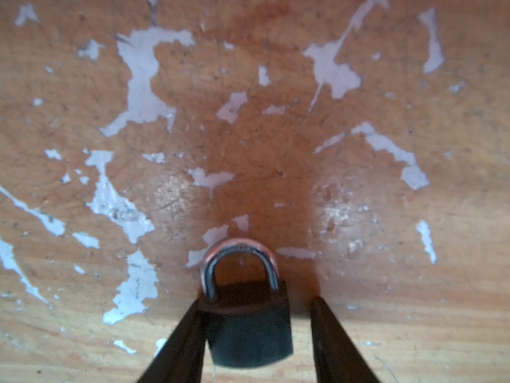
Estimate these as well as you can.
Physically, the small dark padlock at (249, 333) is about 0.05 meters in length.
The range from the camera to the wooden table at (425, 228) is 0.08 meters.
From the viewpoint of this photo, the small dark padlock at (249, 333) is 0.08 meters away.
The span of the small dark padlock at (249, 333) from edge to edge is 0.03 meters.
